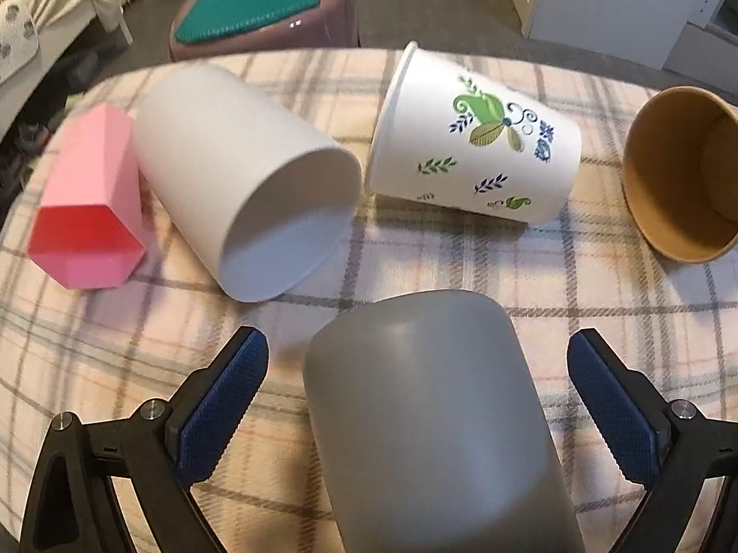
Answer right or left: where is the brown cup at 704,168 relative to the white leaf-print cup at 462,140 in the photo?
=> Right
Keeping the brown cup at 704,168 where it is, which way must the plain white cup at 241,187 be moved to reach it, right or left?
=> Right
Which is it for the brown cup at 704,168 to reach the plain white cup at 241,187: farther from the camera, or closer to it?
=> Closer
Is the white leaf-print cup at 462,140 narrower than a width of 4 centimeters? True or false?
=> False
